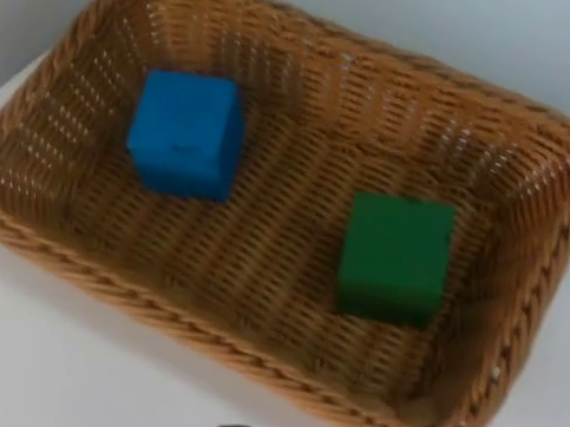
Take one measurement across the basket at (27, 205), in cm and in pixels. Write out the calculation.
Real size ≈ 29.4 cm
Opposite edges: (28, 78), (544, 313)
Size in pixels = sqrt((544 - 28)^2 + (313 - 78)^2) = 567 px
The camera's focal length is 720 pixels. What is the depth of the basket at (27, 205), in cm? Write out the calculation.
Depth = focal length * real size / size in pixels = 720 * 29.4 / 567 = 37.3 cm
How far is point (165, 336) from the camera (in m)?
0.407
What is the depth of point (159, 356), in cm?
40.3
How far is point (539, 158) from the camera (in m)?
0.377
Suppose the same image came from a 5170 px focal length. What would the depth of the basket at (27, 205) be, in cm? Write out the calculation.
Depth = focal length * real size / size in pixels = 5170 * 29.4 / 567 = 268.1 cm
